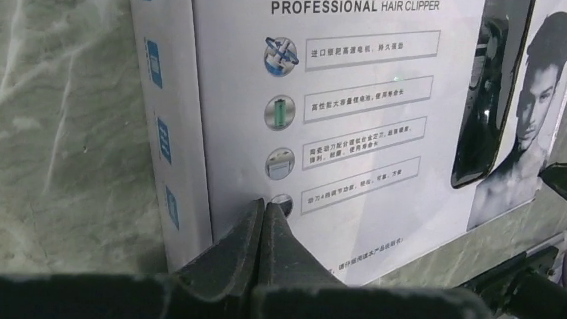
[request] gap between jaw tips and the box at x=310, y=53?
[reply] 60 mm from the fingertips.
